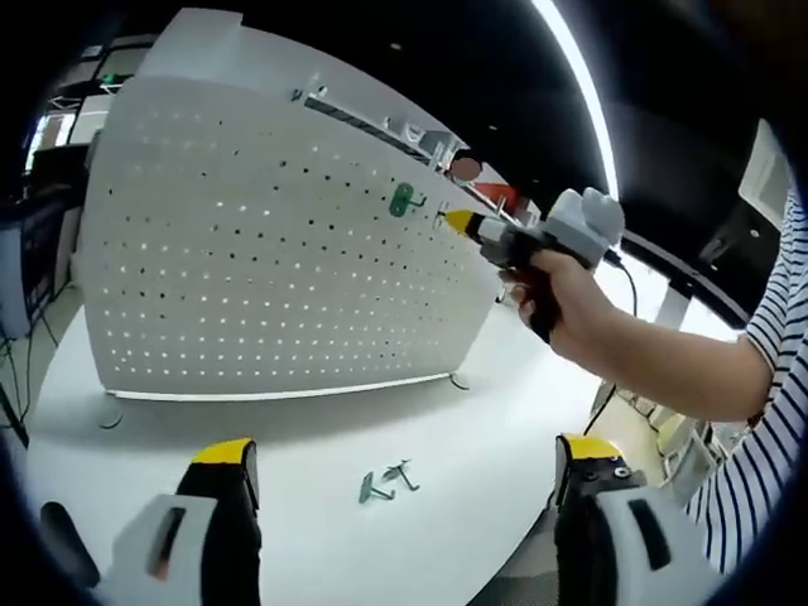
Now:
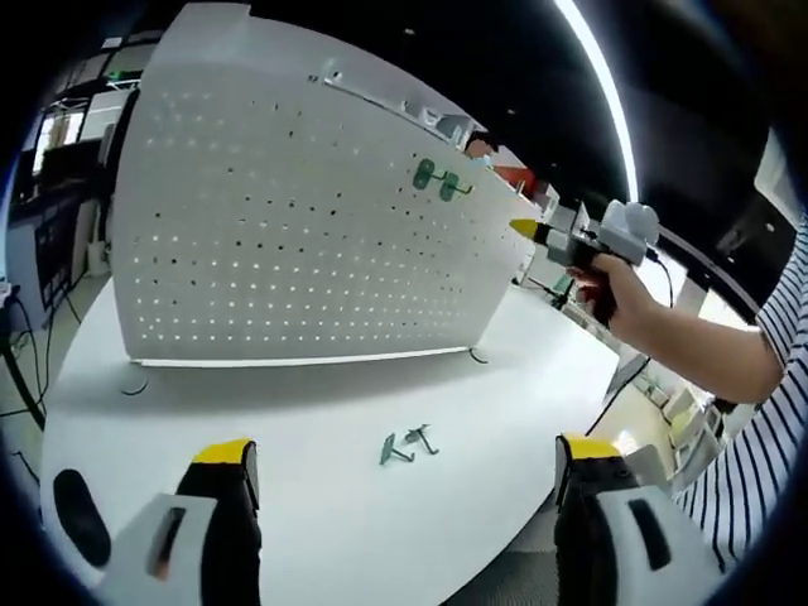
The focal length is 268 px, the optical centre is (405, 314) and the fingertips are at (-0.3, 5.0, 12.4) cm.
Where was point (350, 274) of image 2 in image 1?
[323, 307]
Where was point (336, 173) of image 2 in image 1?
[312, 200]
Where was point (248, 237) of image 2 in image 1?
[219, 270]
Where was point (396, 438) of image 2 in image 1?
[375, 476]
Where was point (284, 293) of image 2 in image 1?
[257, 328]
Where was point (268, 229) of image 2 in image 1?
[240, 261]
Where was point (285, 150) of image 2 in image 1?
[262, 175]
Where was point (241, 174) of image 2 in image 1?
[216, 202]
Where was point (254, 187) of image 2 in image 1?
[228, 216]
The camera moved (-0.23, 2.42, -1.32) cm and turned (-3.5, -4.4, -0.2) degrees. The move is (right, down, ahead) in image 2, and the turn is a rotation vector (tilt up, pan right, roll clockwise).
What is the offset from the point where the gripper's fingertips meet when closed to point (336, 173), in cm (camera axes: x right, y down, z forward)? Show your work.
Match in image 1: (312, 200)
Lens distortion: too large to triangulate
Estimated depth ≈ 26.5 cm
Right of the camera ≈ -7.8 cm
Down from the camera ≈ -15.9 cm
Offset = (right, down, depth) - fingertips = (-7.8, -15.9, 26.5) - (-0.3, 5.0, 12.4) = (-7.5, -20.9, 14.1) cm
Between the fingers? no
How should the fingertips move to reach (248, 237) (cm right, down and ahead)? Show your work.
Match in image 1: (219, 270)
Lens distortion: too large to triangulate
Estimated depth ≈ 24.9 cm
Right of the camera ≈ -17.4 cm
Down from the camera ≈ -8.5 cm
Offset = (right, down, depth) - fingertips = (-17.4, -8.5, 24.9) - (-0.3, 5.0, 12.4) = (-17.1, -13.5, 12.5) cm
Between the fingers? no
